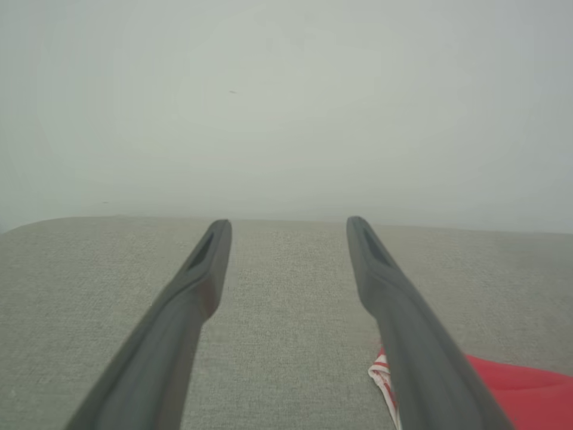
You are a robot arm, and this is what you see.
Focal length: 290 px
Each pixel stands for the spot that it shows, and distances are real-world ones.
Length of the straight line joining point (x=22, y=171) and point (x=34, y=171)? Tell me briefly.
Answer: Roughly 2.6cm in a straight line.
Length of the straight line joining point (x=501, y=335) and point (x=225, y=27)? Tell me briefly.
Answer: Roughly 55.5cm in a straight line.
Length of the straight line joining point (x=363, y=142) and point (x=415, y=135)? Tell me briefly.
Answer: Roughly 10.2cm in a straight line.
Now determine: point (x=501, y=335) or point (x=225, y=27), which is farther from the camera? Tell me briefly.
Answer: Point (x=225, y=27) lies farther out.
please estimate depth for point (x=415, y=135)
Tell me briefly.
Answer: Approximately 55.1cm.
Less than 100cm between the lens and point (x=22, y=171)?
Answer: yep
